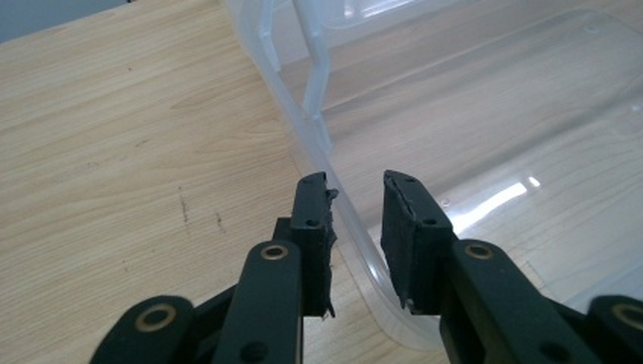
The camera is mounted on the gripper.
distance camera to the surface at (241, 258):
8 inches.
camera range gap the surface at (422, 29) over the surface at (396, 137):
2 inches.
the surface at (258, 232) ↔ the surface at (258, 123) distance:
4 inches.
